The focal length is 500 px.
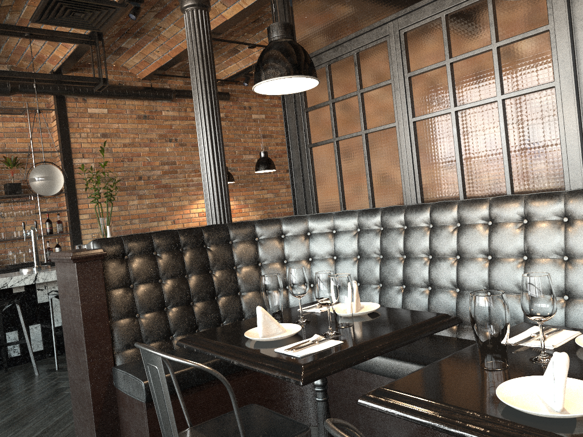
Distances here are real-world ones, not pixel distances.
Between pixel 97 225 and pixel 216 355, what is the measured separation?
19.3ft

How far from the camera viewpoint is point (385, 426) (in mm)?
2500

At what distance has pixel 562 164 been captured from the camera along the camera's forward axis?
2697 millimetres

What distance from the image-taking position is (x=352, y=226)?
3279 mm

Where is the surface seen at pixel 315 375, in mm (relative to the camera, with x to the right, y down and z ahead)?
(76, 494, 1585)

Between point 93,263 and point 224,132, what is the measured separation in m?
6.15

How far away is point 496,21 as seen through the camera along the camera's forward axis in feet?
9.53

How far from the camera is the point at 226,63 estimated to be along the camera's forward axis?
783 centimetres

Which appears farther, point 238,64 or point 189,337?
point 238,64

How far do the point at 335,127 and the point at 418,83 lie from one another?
832 millimetres

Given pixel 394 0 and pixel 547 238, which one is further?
pixel 394 0

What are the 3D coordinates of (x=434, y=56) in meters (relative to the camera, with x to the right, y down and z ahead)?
(0.92, -1.04, 3.24)

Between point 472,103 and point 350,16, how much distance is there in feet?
4.16

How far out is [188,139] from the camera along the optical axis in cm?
823

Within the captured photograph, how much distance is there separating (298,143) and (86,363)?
7.97 ft

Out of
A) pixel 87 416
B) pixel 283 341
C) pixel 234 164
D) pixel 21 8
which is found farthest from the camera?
pixel 234 164

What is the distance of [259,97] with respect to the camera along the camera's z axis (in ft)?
30.0

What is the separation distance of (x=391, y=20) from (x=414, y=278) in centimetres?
178

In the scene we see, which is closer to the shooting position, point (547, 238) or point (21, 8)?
point (547, 238)

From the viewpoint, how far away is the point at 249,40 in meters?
7.05

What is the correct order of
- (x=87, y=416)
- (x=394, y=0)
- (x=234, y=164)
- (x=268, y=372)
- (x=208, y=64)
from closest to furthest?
(x=268, y=372) → (x=87, y=416) → (x=394, y=0) → (x=208, y=64) → (x=234, y=164)

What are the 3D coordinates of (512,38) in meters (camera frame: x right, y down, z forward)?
(1.24, -1.01, 2.82)

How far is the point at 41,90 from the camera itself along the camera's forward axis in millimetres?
6666
